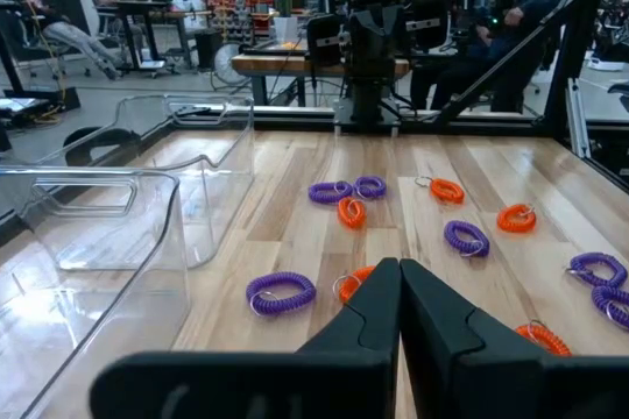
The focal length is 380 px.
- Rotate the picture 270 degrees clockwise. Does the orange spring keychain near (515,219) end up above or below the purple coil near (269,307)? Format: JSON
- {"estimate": "above"}
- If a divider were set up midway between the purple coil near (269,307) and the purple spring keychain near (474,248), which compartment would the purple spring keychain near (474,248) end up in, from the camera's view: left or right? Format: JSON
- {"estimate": "right"}
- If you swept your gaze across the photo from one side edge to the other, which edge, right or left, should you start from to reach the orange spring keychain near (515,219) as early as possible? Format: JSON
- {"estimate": "right"}
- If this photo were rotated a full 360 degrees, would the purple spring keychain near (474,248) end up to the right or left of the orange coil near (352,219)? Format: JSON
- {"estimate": "right"}
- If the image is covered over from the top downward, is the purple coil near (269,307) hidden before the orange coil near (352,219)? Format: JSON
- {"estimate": "no"}
